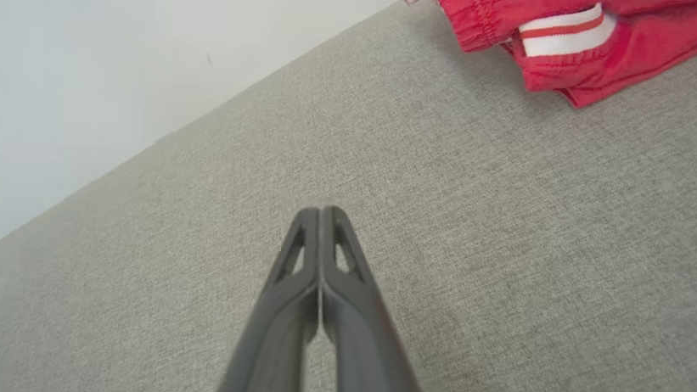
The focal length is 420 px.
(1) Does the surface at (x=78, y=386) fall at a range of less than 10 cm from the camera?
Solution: no
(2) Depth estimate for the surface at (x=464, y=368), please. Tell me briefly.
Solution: Looking through the camera, the surface at (x=464, y=368) is about 14.6 cm away.
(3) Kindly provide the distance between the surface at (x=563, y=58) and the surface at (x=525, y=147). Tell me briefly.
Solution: The distance of the surface at (x=563, y=58) from the surface at (x=525, y=147) is about 4.0 cm.
